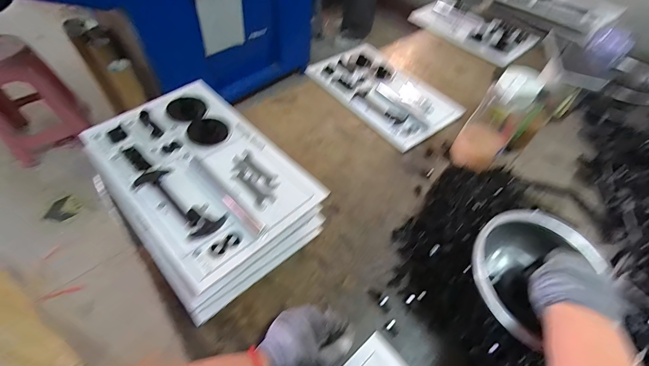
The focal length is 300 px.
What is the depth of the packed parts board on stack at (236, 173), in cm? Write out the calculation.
Edge pixels: (132, 109), (252, 256)
Physical span ≈ 31.1 cm
Apparent span = √((252 - 132)² + (256 - 109)²) = 190 px
Depth = focal length · physical span / apparent span = 300 · 31.1 / 190 = 49.1 cm
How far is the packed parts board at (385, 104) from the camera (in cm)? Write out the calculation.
Edge pixels: (304, 72), (465, 111)
Physical span ≈ 43.3 cm
Apparent span = √((465 - 304)² + (111 - 72)²) = 166 px
Depth = focal length · physical span / apparent span = 300 · 43.3 / 166 = 78.3 cm
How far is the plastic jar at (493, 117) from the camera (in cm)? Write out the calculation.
Edge pixels: (538, 71), (473, 170)
Physical span ≈ 23.4 cm
Apparent span = √((538 - 473)² + (170 - 71)²) = 118 px
Depth = focal length · physical span / apparent span = 300 · 23.4 / 118 = 59.5 cm
